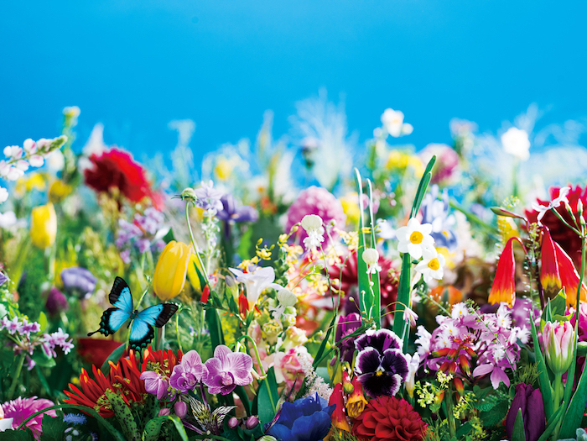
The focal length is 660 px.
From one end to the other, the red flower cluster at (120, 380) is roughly 133mm.
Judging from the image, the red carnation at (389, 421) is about 67mm long.
